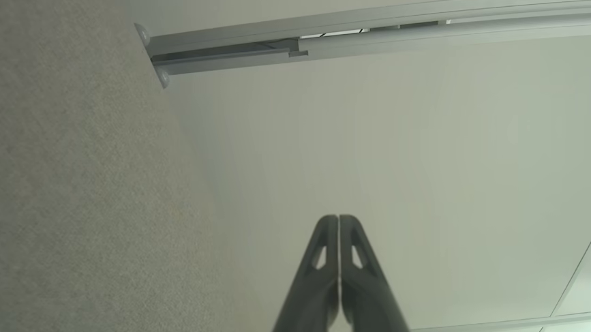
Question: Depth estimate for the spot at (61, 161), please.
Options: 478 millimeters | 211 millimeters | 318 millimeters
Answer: 211 millimeters

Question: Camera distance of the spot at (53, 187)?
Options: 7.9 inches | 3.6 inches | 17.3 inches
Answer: 7.9 inches

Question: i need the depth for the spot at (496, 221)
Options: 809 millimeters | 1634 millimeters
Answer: 809 millimeters

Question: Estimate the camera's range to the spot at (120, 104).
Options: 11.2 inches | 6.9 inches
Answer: 11.2 inches

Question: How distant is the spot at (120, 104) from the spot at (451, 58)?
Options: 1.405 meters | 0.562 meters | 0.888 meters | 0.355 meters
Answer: 0.562 meters

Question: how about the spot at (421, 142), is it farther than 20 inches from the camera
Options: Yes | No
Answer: Yes

